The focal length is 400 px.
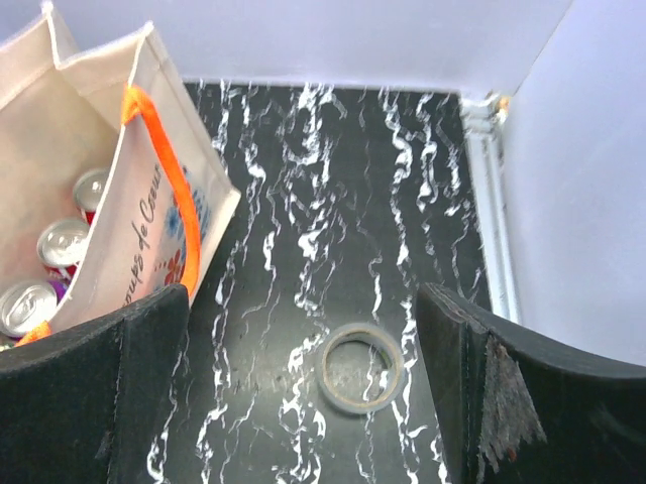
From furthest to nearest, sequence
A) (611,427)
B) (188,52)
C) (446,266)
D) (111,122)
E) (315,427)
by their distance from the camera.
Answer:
(188,52) > (446,266) > (315,427) > (111,122) > (611,427)

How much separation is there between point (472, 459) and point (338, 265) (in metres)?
0.42

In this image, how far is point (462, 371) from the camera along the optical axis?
10.5cm

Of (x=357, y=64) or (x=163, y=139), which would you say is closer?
(x=163, y=139)

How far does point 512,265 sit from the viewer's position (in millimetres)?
544

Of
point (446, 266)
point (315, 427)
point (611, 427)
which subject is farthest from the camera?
point (446, 266)

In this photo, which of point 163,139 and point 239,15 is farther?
point 239,15

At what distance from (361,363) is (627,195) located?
0.32 meters

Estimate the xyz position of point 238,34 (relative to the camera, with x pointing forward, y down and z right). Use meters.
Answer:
(0.585, -0.314, -0.126)

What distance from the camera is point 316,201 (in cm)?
55.9

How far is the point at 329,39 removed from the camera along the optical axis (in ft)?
1.93

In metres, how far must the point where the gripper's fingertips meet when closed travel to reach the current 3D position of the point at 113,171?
0.19

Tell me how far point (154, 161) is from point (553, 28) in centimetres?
56.2

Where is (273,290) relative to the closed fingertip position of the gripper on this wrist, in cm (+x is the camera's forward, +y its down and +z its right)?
(35.3, 4.0, -5.6)

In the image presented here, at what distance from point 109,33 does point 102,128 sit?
262 millimetres

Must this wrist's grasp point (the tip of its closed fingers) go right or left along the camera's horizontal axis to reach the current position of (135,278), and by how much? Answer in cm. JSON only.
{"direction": "left", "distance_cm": 14.3}

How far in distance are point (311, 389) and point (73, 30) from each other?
0.62m

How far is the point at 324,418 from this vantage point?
0.44 m

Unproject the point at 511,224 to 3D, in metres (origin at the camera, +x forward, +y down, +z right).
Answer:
(0.570, -0.031, 0.270)

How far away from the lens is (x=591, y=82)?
17.84 inches

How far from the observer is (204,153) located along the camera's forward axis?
0.45m

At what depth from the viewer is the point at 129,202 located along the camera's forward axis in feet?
0.99

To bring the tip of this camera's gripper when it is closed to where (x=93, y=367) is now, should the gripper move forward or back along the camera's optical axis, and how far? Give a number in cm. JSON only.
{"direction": "back", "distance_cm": 6.6}

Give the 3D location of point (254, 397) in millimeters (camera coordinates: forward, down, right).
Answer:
(448, 172, -78)

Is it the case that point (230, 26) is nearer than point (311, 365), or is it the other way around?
point (311, 365)

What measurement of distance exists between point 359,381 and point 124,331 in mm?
397

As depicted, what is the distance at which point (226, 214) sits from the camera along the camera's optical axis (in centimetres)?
53.0
